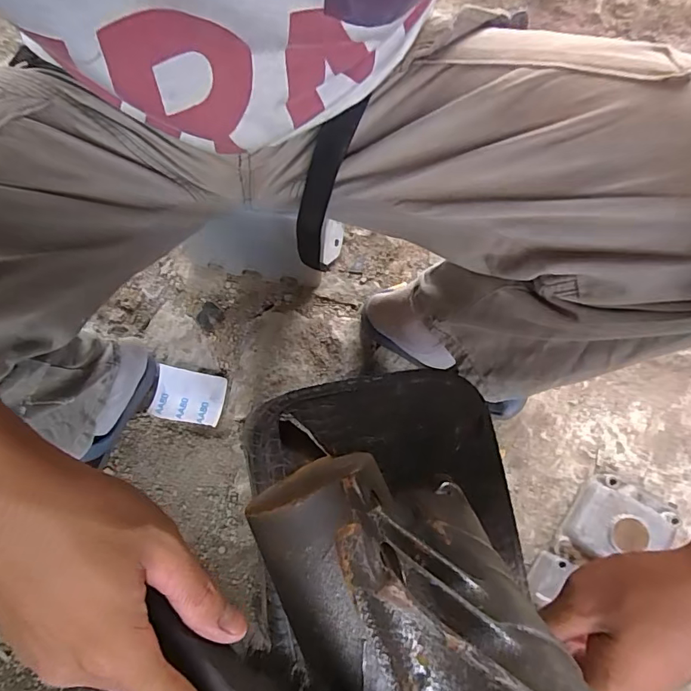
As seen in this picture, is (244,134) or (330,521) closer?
(330,521)

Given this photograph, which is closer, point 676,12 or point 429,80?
point 429,80

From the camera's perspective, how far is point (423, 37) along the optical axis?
0.36 meters

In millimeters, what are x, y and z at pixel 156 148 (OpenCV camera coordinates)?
(-150, -153, 373)

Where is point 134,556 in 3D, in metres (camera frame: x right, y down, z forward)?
(-0.085, 0.085, 0.176)

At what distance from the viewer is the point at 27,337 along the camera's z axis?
1.051 feet

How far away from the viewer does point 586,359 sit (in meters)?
0.42

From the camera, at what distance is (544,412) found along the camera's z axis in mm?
699

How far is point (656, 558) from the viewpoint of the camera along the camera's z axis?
0.24m

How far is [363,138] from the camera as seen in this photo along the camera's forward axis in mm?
378

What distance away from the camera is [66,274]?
317 mm

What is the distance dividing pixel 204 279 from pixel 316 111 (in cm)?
38.7

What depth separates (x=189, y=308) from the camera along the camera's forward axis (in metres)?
0.68

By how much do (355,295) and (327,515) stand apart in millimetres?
492

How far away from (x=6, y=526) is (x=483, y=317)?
1.310 feet

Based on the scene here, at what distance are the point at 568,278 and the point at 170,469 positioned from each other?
0.54m

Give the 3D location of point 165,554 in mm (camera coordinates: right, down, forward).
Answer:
(-76, 89, 187)

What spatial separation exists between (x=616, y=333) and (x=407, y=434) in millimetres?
166

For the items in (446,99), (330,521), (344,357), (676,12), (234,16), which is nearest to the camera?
(330,521)

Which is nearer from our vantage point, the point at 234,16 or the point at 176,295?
the point at 234,16

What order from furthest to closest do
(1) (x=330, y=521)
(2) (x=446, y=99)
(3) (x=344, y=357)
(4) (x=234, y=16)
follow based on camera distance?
(3) (x=344, y=357), (2) (x=446, y=99), (4) (x=234, y=16), (1) (x=330, y=521)

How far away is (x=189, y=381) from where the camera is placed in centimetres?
65.5

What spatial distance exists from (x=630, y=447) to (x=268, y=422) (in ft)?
1.92
